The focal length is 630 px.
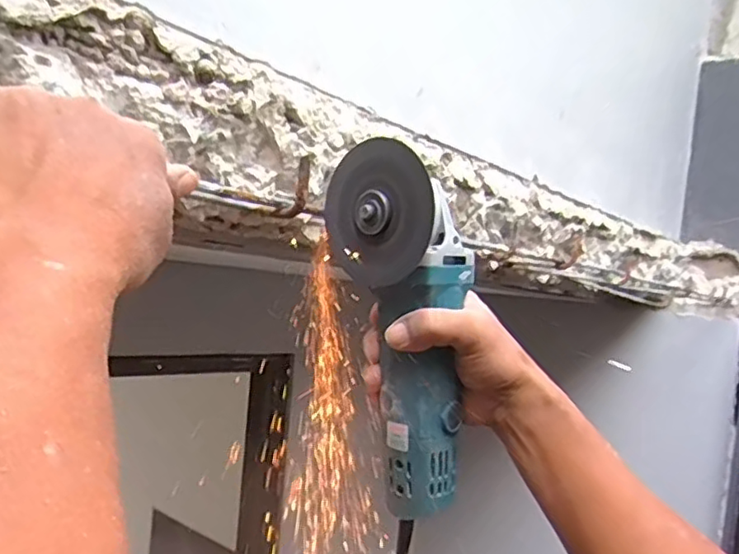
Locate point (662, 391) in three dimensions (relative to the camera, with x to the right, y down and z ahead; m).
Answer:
(0.842, 0.327, 1.729)

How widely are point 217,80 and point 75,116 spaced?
0.286 meters

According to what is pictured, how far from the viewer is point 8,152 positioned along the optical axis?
278 millimetres

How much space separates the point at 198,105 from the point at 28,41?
13.0cm

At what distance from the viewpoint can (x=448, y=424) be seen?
45.4cm

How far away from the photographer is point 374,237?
44.2 centimetres

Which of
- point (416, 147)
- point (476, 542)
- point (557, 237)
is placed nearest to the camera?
point (416, 147)

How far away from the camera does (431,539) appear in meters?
2.019

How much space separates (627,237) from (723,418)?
662 millimetres

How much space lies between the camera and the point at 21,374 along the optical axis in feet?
0.595

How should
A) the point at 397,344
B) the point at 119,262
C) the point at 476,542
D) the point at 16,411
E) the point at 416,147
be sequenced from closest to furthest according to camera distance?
1. the point at 16,411
2. the point at 119,262
3. the point at 397,344
4. the point at 416,147
5. the point at 476,542

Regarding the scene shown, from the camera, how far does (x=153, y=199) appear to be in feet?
1.008

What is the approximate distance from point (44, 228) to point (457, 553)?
2.012 meters

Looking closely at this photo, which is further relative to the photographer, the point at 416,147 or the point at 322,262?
the point at 416,147

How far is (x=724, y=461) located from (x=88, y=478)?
1.857 metres

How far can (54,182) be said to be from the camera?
27.5cm

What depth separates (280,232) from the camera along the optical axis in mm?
714

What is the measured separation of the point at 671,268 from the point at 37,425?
1.675 meters

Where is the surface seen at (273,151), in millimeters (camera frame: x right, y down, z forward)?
(-92, -121, 630)

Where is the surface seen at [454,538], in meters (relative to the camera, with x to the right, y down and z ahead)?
(0.282, 0.860, 1.987)

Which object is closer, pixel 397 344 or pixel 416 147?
pixel 397 344

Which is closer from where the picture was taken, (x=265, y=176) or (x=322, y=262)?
(x=322, y=262)

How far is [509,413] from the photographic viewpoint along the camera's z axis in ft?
1.482
